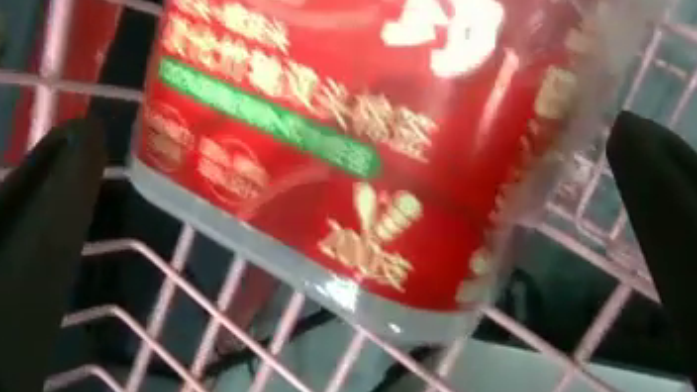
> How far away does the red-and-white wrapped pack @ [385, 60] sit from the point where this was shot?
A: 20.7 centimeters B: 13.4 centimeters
B
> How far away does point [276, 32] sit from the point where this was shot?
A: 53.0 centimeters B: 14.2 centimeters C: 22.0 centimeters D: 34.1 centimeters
B
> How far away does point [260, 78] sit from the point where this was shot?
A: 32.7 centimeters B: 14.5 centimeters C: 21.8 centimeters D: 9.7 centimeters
B
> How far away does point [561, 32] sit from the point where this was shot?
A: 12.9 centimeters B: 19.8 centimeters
A
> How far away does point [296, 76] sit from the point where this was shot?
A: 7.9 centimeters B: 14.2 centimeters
B
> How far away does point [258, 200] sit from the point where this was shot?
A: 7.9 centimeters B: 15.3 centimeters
B
